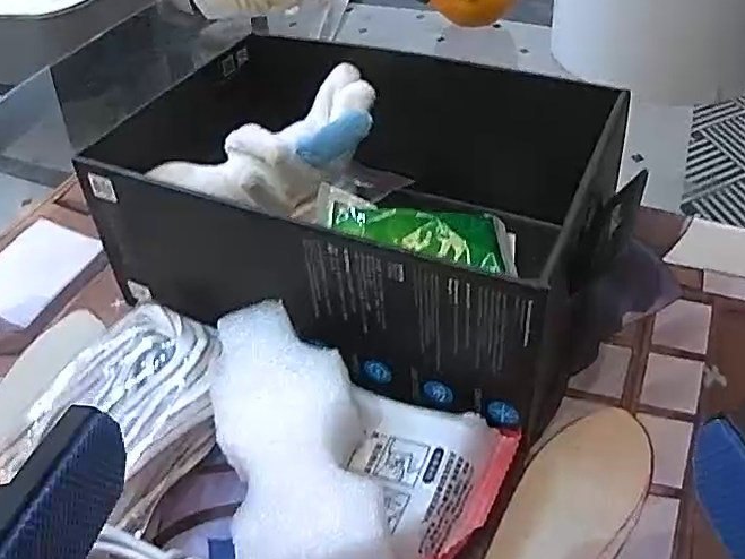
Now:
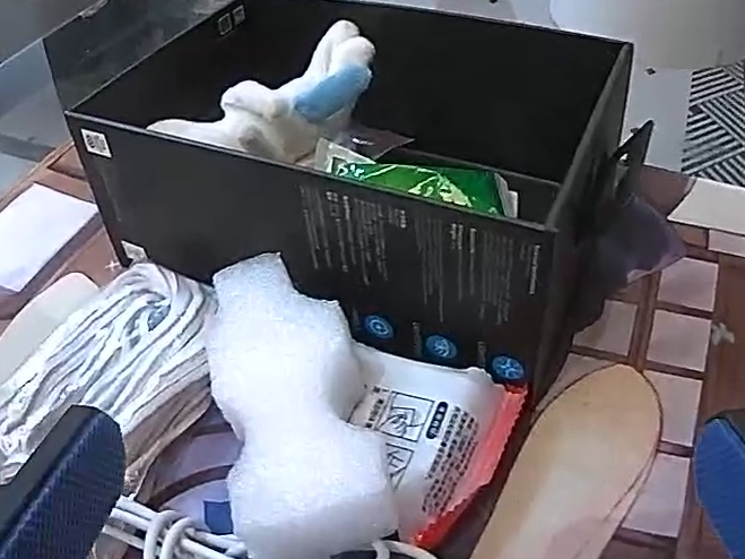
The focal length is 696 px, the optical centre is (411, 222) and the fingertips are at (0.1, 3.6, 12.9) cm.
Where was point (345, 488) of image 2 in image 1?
[344, 533]
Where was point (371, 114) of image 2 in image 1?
[372, 157]
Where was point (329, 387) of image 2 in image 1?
[330, 437]
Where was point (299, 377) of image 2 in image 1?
[300, 426]
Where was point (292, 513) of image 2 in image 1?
[293, 555]
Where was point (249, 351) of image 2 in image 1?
[252, 400]
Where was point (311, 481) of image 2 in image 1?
[312, 526]
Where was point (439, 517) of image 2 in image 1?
[434, 558]
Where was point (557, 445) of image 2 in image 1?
[550, 488]
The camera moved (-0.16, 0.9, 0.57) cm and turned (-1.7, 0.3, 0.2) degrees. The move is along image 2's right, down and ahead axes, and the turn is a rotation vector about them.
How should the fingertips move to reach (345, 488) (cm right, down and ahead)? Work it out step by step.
In image 1: (344, 533)
Lens distortion: too large to triangulate
Depth ≈ 14.3 cm
Right of the camera ≈ -1.4 cm
Down from the camera ≈ 5.8 cm
From the fingertips = (right, down, depth) - fingertips = (-1.4, 5.8, 14.3) - (0.1, 3.6, 12.9) = (-1.5, 2.2, 1.4) cm
Would closing now pinch that exact spot? no
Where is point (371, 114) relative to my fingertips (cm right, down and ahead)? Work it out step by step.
In image 1: (372, 157)
Lens distortion: small
With the camera's turn undone = (372, 157) rotated by (1.7, -0.3, -0.2) degrees = (368, 136)
Parallax in y = 136 - 114 = 22 px
Pixels from centre = 136 - 222 = -86 px
Depth = (focal length · move down - pixels from centre · move ahead) / parallax = (696 · 0.9 - (-86) · 0.57) / 22 = (626.4 - (-49.02)) / 22 = 675.42 / 22 = 30.7 cm
Right of the camera = (x - centre x) · depth / focal length = (371 - 411) · 30.7 / 696 = -1.8 cm
Down from the camera = (y - centre y) · depth / focal length = (114 - 222) · 30.7 / 696 = -4.8 cm
From the fingertips = (right, down, depth) - fingertips = (-1.8, -4.8, 30.7) - (0.1, 3.6, 12.9) = (-1.9, -8.4, 17.8) cm
Would closing now pinch that exact spot? no
